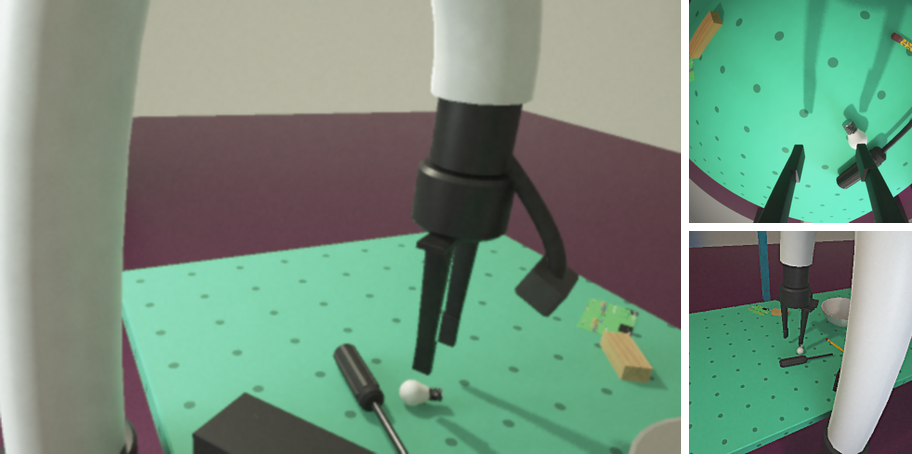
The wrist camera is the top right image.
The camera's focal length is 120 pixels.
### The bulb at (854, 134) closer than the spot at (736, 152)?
Yes

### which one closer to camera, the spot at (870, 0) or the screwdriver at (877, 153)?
The spot at (870, 0)

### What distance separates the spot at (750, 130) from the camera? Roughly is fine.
15 centimetres

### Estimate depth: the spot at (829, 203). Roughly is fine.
20 centimetres

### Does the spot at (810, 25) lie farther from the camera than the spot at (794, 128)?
No

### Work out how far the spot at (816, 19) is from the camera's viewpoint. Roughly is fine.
9 centimetres

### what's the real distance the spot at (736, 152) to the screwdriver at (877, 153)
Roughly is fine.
21 centimetres

